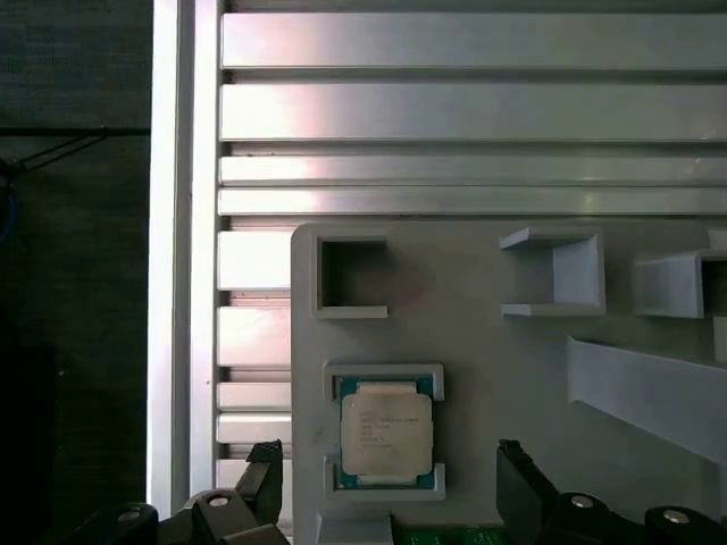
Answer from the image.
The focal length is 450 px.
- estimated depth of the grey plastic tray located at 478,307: 231 mm
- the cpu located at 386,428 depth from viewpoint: 213 mm
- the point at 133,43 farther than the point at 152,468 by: 893 mm
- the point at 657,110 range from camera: 241 mm
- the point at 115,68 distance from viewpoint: 1124 mm
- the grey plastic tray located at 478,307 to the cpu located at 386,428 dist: 76 mm
